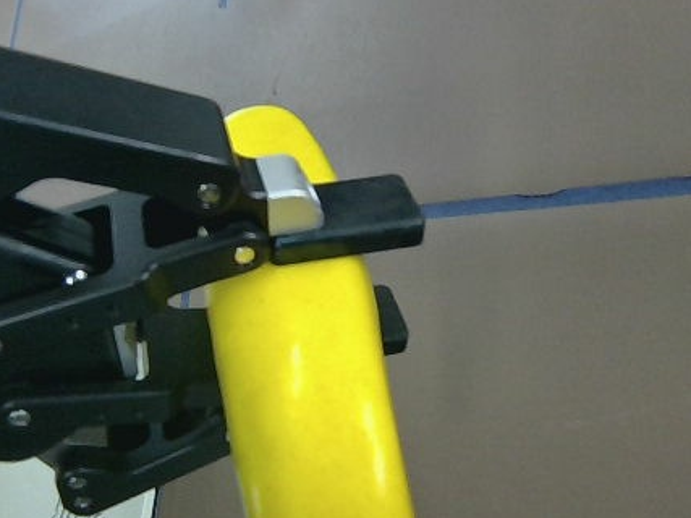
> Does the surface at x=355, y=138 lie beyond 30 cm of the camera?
Yep.
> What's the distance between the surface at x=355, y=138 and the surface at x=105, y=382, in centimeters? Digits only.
35.7
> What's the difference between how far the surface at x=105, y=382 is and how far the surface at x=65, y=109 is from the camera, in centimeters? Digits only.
4.1
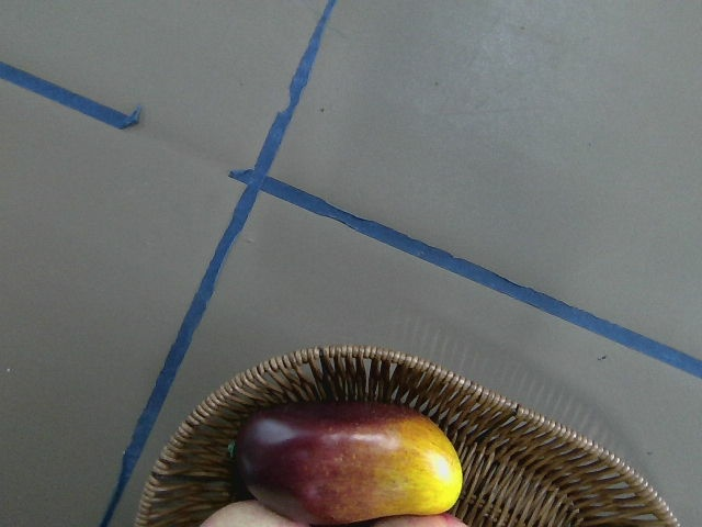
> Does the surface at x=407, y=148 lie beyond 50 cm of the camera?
Nope.
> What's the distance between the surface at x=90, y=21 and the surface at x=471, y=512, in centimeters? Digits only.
39.1
